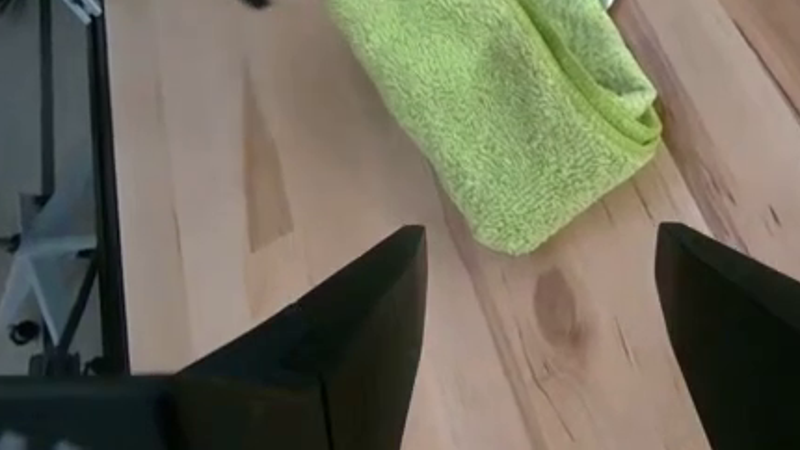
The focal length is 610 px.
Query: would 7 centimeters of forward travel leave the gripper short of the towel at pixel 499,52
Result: Yep.
